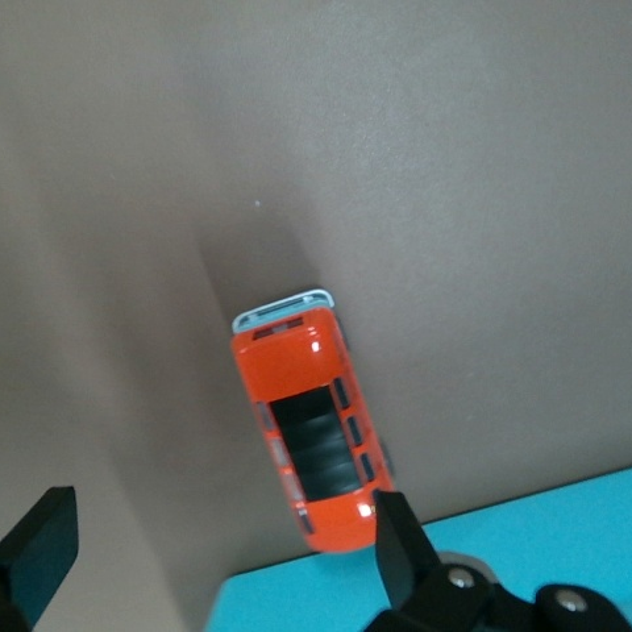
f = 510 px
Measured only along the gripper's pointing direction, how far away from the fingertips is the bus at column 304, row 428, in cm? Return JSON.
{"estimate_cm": 5.4}

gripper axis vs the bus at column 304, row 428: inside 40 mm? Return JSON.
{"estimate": true}

